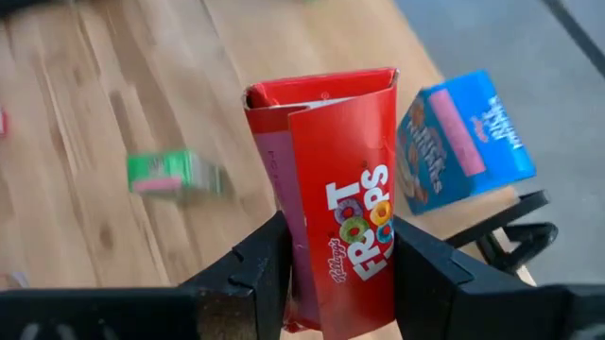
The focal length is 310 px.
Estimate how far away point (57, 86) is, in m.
0.50
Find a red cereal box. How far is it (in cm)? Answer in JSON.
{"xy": [319, 116], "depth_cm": 6.7}
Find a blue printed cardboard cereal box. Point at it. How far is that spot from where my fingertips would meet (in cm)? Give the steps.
Where the fingertips would meet: at (337, 223), depth ≈ 10.9 cm
Blue printed cardboard cereal box: at (463, 157), depth ≈ 17.2 cm
Ahead = object depth − fingertip depth = 17.2 − 10.9 = 6.3 cm
Right of the fingertips ≈ 7.7 cm
Down from the fingertips ≈ -2.6 cm
Straight-line distance = √(ahead² + right² + down²) = √(6.3² + 7.7² + (-2.6)²) = 10.3 cm
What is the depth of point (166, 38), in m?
0.52
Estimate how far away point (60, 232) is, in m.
0.44
